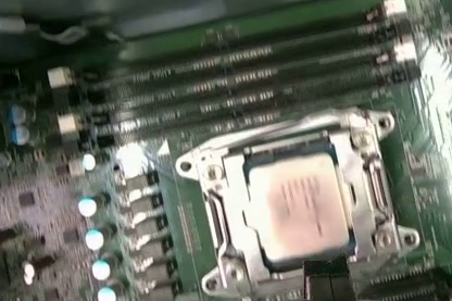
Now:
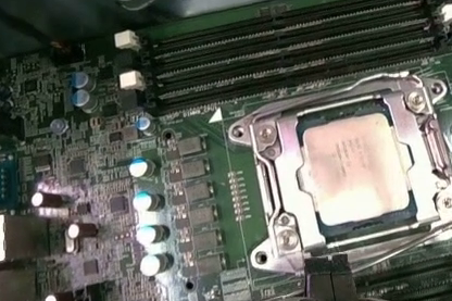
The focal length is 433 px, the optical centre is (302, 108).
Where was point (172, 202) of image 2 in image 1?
[124, 234]
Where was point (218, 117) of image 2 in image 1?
[166, 150]
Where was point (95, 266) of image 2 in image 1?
[55, 294]
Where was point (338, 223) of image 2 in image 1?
[281, 258]
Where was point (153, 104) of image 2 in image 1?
[97, 146]
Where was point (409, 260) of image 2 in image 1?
hidden
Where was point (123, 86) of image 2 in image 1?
[62, 131]
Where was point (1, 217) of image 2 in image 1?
out of view
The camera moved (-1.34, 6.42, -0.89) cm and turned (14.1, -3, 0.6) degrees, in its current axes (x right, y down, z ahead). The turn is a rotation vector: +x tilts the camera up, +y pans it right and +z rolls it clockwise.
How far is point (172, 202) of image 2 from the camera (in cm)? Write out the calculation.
Match in image 1: (124, 234)
Lens distortion: small
Corrected for the turn = (124, 234) rotated by (-14.1, 3, -0.6) degrees = (134, 359)
Disparity in y = 359 - 202 = 157 px
Pixels from centre = 359 - 108 = 251 px
Depth = (focal length · move down - pixels from centre · move ahead) / disparity = (433 · 6.42 - 251 · (-0.89)) / 157 = (2779.86 - (-223.39)) / 157 = 3003.25 / 157 = 19.1 cm
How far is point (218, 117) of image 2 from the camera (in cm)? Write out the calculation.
Match in image 1: (166, 150)
Lens distortion: small
Corrected for the turn = (166, 150) rotated by (-14.1, 3, -0.6) degrees = (185, 262)
Disparity in y = 262 - 117 = 145 px
Pixels from centre = 262 - 108 = 154 px
Depth = (focal length · move down - pixels from centre · move ahead) / disparity = (433 · 6.42 - 154 · (-0.89)) / 145 = (2779.86 - (-137.06)) / 145 = 2916.92 / 145 = 20.1 cm
